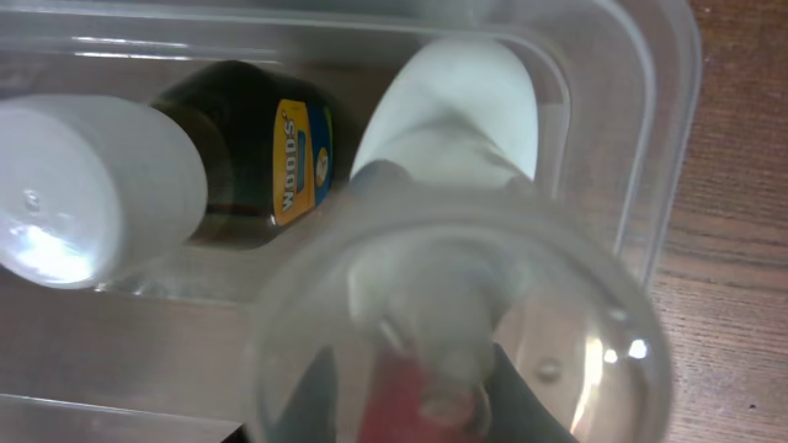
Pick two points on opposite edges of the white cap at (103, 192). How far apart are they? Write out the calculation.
Physical span: about 2.9 cm
Edge pixels: (103, 96), (103, 281)
Span in the image = 281 - 96 = 185 px
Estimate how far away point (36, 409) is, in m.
0.23
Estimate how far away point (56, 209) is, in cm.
5.8
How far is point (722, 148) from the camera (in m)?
0.15
